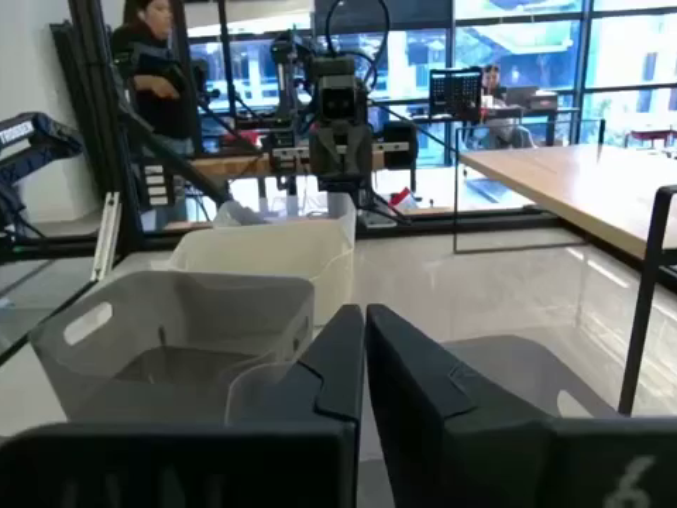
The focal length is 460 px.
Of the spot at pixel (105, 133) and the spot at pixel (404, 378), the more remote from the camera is the spot at pixel (105, 133).
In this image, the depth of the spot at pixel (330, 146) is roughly 21.5 inches.
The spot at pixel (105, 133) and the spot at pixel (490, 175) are 21.3 inches apart.
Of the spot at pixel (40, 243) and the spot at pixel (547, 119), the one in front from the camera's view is the spot at pixel (40, 243).
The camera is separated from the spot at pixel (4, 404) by 15.6 inches.
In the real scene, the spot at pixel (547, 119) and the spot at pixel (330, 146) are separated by 123.7 inches, point to point.
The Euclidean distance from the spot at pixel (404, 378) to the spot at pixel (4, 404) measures 17.7 inches.
